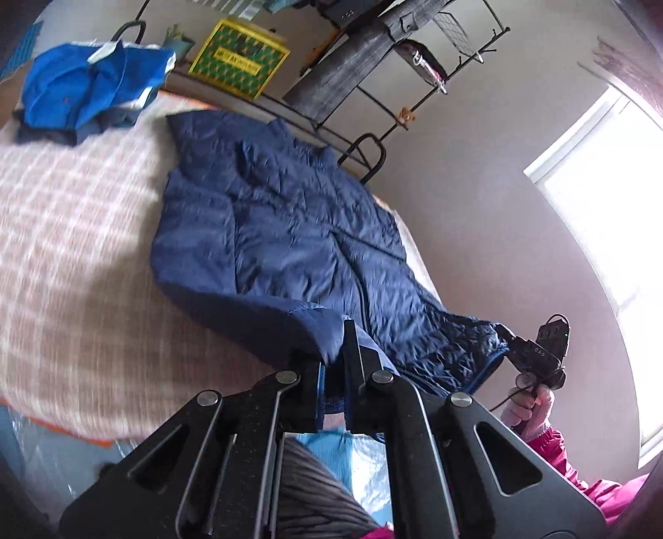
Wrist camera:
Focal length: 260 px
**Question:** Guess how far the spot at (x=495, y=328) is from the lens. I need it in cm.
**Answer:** 38.6 centimetres

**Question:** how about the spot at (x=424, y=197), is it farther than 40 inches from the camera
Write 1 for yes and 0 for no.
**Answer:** 1

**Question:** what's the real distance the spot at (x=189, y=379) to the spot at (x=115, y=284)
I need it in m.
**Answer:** 0.125 metres

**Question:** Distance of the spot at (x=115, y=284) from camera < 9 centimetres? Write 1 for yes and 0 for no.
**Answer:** 0

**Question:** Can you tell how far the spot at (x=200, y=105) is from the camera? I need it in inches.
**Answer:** 18.8 inches

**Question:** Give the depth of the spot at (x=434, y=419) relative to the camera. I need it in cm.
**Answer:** 6.6 centimetres

